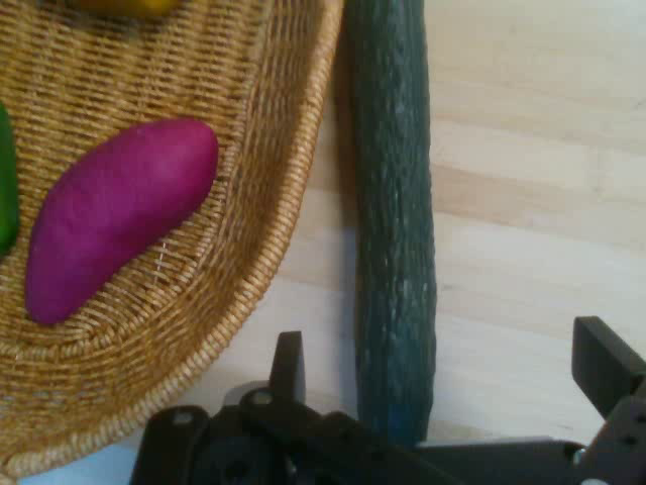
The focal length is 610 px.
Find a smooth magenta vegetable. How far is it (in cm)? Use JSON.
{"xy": [131, 191], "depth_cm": 24.9}
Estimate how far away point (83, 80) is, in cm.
31.3
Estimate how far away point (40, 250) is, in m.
0.257
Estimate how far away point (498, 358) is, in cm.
28.3
